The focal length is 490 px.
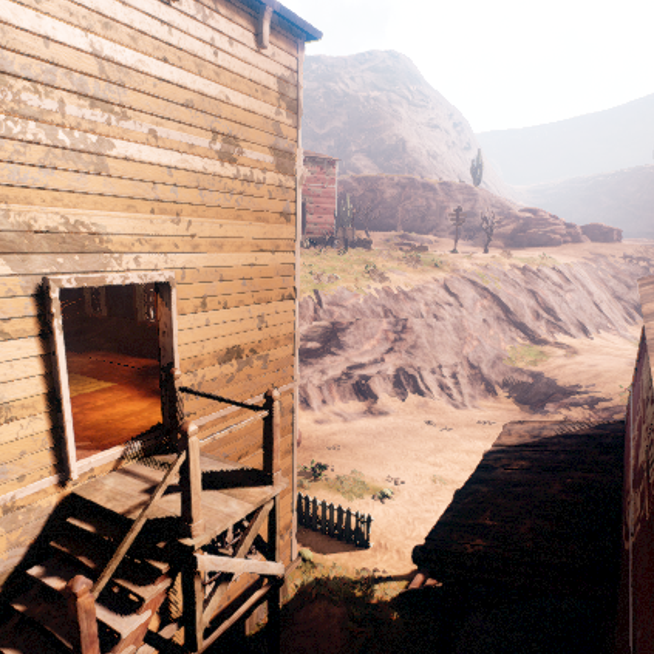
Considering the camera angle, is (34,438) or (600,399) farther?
(600,399)

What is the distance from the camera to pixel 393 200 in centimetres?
5819

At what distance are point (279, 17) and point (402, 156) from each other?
63.3 meters

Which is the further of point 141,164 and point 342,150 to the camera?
point 342,150

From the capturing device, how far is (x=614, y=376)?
23330 millimetres

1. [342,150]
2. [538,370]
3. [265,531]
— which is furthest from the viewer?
[342,150]

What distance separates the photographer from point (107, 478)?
5884 mm

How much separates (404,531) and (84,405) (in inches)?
362

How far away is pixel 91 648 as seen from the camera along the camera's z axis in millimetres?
3789

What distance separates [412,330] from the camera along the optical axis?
26.9 metres

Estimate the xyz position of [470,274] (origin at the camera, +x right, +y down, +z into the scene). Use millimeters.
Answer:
(9184, -3231, 32483)

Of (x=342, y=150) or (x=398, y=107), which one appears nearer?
(x=342, y=150)

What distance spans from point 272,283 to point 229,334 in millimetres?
1372

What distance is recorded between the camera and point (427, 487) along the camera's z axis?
624 inches

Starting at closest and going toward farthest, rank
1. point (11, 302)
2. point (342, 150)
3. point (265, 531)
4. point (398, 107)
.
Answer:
point (11, 302) < point (265, 531) < point (342, 150) < point (398, 107)

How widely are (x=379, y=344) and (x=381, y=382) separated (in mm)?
2142

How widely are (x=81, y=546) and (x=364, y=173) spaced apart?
2569 inches

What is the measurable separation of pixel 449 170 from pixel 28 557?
73280 millimetres

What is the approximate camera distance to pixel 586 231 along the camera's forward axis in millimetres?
52858

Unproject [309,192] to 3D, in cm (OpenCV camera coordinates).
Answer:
(-146, -1092, 4204)

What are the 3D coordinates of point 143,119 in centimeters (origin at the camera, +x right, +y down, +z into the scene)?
(-223, -247, 616)

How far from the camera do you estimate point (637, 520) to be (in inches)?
179

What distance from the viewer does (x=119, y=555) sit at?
4.03 meters
